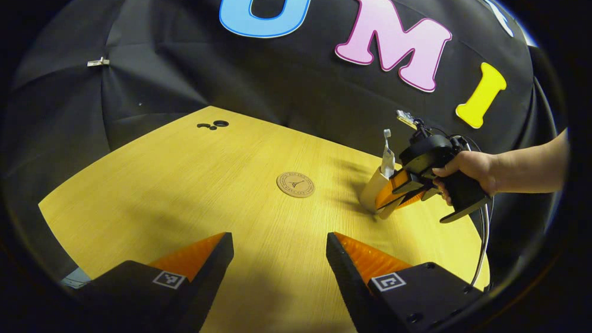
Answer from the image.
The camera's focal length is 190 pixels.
3D distance between the cup at pixel (372, 191) and the yellow wooden table at pixel (170, 184) (centimeters): 43.3
estimated 3D distance, the surface at (430, 60) to the round brown coaster at pixel (295, 184) (centimeters): 60.7
farther object (the yellow wooden table at pixel (170, 184) | the surface at (324, 103)): surface at (324, 103)
sensor-to-cup at pixel (372, 191) distance (centimeters): 40.9
camera range to the surface at (242, 262) (centimeters): 24.1
